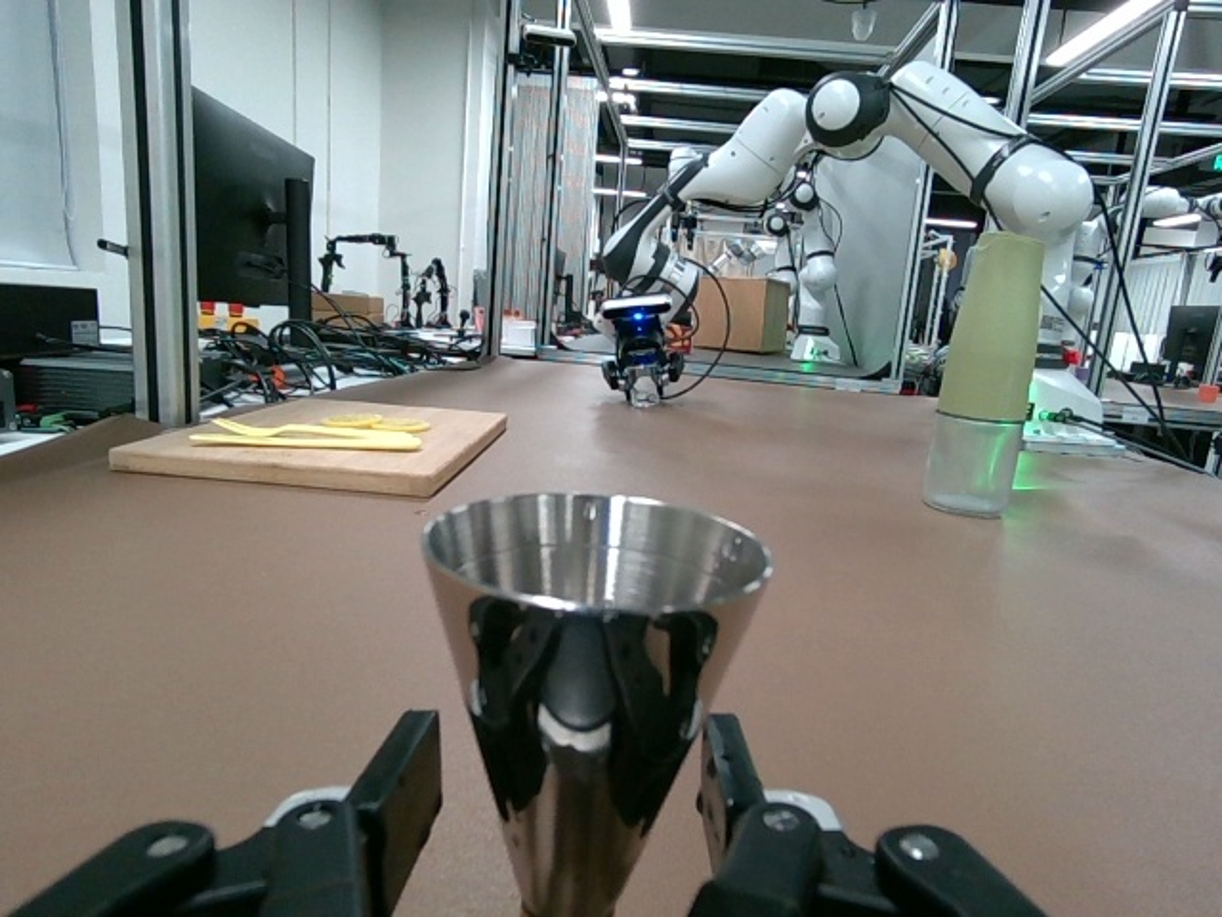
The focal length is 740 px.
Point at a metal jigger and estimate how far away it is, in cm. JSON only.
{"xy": [596, 612], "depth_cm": 7.8}
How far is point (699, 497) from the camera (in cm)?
61.4
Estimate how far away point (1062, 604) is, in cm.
43.1
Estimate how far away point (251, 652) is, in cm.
29.6
